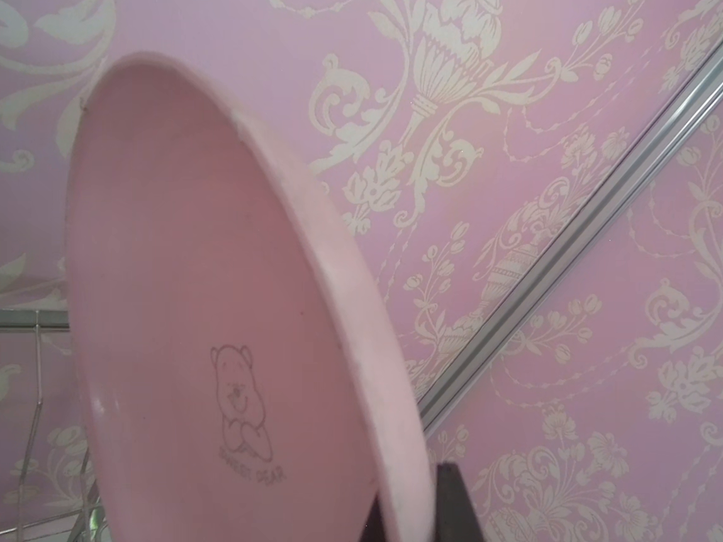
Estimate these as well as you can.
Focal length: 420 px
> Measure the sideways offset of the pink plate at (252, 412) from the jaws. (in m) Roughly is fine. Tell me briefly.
It comes to 0.05 m left.
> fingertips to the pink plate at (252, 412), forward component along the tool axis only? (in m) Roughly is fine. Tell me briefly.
About 0.04 m.
